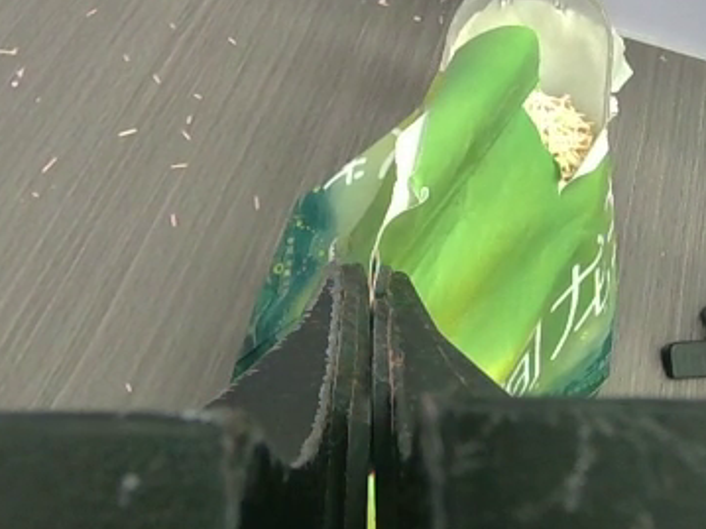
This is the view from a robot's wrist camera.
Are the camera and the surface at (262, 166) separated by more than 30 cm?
yes

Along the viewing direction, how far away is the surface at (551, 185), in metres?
0.222

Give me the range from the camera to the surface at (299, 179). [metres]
0.500

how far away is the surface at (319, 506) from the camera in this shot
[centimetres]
5.0

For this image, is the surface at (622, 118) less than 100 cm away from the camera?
yes

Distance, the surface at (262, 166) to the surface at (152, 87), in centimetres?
10.2

